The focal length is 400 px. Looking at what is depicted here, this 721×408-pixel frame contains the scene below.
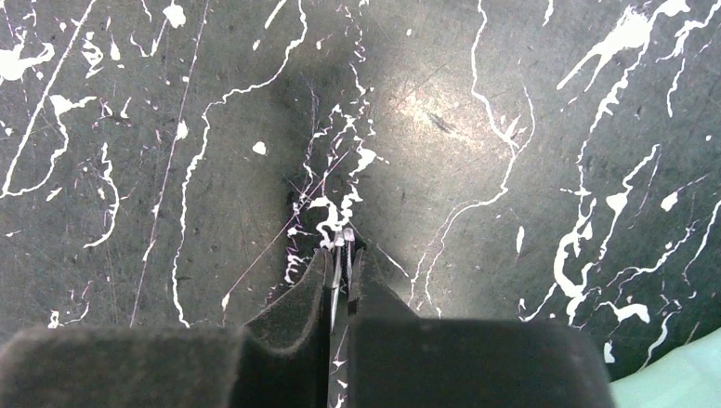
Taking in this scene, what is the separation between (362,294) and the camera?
0.096 metres

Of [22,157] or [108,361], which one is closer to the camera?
[108,361]

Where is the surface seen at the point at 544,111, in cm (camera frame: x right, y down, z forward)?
(6.5, -3.2, 14.1)

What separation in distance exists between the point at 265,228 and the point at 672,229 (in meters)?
0.158

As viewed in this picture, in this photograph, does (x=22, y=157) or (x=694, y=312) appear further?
(x=694, y=312)

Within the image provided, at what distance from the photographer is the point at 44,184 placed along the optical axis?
0.141 meters

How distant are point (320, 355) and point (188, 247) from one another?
10.1 centimetres

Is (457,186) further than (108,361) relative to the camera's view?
Yes

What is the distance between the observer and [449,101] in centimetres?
13.9

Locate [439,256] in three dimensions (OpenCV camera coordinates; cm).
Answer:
(3.0, 2.0, 15.4)

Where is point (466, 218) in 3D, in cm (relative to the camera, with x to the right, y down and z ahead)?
(4.0, 0.6, 15.1)

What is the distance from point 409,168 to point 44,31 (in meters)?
0.126

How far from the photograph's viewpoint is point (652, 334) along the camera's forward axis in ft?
0.547

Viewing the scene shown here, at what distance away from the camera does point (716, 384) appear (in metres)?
0.140

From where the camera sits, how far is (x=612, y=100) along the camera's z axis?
141mm

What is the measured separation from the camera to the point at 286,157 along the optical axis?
142mm

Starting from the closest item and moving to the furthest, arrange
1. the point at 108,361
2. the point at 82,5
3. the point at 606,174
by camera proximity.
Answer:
the point at 108,361
the point at 82,5
the point at 606,174

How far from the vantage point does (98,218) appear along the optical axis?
0.477 feet

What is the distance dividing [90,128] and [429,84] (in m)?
0.116

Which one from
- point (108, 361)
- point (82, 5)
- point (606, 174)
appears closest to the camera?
point (108, 361)

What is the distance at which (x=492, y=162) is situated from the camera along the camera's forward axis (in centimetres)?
14.5

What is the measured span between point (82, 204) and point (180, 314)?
5.3 cm

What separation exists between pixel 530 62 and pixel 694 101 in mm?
64
